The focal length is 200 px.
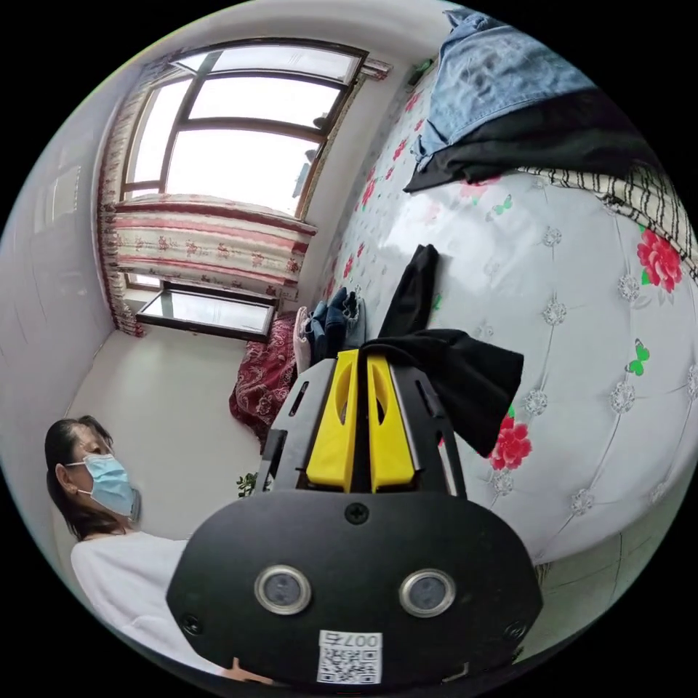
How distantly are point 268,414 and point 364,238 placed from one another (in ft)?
4.357

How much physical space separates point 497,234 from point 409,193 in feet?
1.592

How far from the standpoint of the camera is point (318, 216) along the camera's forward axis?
141.3 centimetres

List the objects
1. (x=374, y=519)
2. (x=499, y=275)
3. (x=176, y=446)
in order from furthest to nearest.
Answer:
1. (x=176, y=446)
2. (x=499, y=275)
3. (x=374, y=519)

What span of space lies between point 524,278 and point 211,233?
2.011m

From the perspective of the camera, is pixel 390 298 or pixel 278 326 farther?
pixel 278 326

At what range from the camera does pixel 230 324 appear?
1.709m

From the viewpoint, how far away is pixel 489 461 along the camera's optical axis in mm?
222

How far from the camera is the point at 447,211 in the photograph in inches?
15.28

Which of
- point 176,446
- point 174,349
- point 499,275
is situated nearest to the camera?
point 499,275

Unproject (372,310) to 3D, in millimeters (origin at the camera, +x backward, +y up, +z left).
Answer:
(-716, 160, -76)

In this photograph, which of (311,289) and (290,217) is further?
(311,289)

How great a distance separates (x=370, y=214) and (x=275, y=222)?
890 mm

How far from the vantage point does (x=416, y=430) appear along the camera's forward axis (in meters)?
0.072

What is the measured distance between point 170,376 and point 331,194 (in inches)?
83.26

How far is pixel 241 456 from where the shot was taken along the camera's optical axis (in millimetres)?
1411

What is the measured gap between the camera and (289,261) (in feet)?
5.306

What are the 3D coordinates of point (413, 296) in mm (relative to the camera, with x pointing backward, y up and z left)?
(-453, 139, -145)

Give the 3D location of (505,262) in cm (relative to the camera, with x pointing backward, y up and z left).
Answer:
(-24.9, 14.7, -24.5)

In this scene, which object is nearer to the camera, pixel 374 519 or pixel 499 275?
pixel 374 519

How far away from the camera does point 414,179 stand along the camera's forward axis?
0.525 meters

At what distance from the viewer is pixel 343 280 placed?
1.185m

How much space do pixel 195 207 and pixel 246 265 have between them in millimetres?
718
